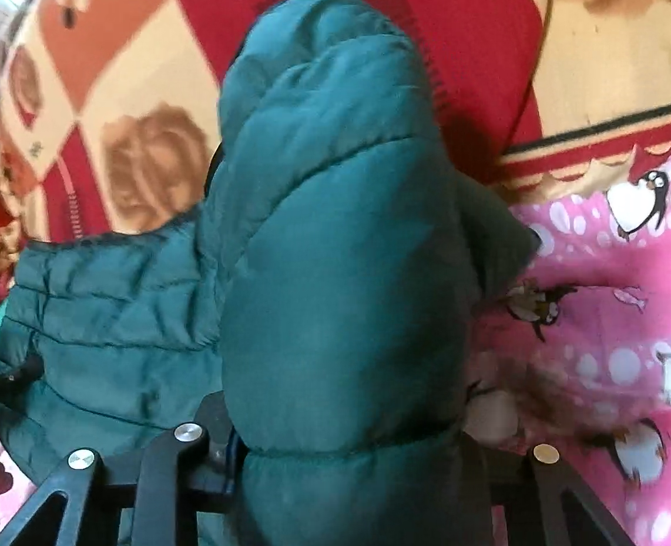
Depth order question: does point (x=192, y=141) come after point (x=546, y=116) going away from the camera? yes
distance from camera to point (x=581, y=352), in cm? 16.0 cm
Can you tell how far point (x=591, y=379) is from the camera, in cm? 14.5 cm
